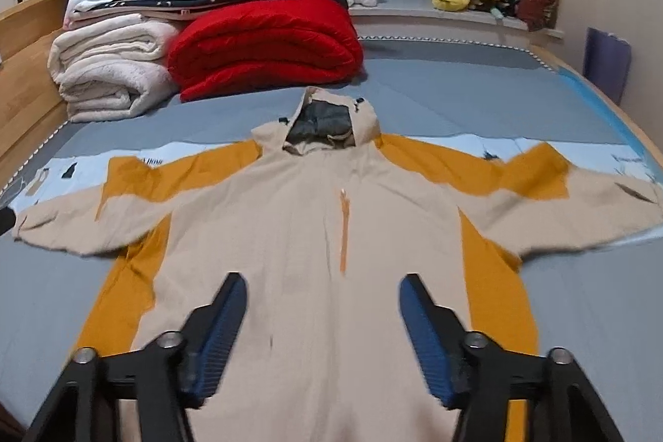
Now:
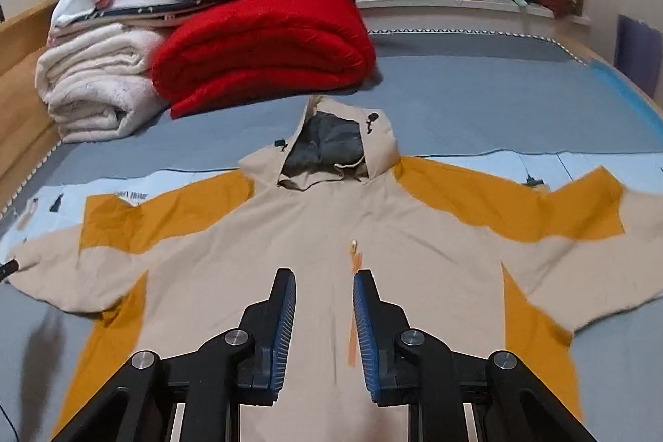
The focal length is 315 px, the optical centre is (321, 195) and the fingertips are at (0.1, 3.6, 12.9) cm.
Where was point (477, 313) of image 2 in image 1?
[439, 241]
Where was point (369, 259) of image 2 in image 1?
[355, 203]
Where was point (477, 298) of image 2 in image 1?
[439, 231]
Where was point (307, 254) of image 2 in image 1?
[306, 199]
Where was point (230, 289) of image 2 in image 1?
[244, 226]
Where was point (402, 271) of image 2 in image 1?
[380, 211]
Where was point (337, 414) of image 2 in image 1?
[332, 309]
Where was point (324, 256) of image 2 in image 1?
[320, 200]
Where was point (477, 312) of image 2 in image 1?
[439, 240]
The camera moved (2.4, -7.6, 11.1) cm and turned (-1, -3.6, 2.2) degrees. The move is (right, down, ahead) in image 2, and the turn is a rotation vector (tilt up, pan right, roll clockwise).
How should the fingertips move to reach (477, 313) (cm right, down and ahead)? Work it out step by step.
In image 1: (439, 241)
Lens distortion: too large to triangulate
Estimated depth ≈ 28.4 cm
Right of the camera ≈ 16.4 cm
Down from the camera ≈ 12.4 cm
Offset = (right, down, depth) − fingertips = (16.4, 12.4, 28.4) − (0.1, 3.6, 12.9) = (16.3, 8.8, 15.5) cm
Between the fingers? no
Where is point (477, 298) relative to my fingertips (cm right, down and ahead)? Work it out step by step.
In image 1: (439, 231)
Lens distortion: too large to triangulate
Estimated depth ≈ 29.6 cm
Right of the camera ≈ 16.8 cm
Down from the camera ≈ 11.1 cm
Offset = (right, down, depth) − fingertips = (16.8, 11.1, 29.6) − (0.1, 3.6, 12.9) = (16.7, 7.5, 16.7) cm
Between the fingers? no
